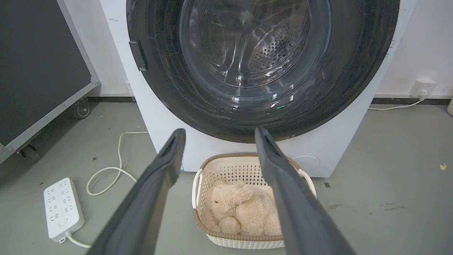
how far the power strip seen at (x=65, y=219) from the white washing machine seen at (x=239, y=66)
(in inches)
Around 28.6 in, point to point.
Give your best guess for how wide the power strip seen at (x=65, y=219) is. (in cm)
Best guess: 11.4 cm.
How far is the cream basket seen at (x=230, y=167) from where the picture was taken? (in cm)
56.8 cm.
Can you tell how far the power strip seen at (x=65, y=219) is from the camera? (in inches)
Maybe 21.1 in.
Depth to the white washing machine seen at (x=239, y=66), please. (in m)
The depth is 0.426 m.
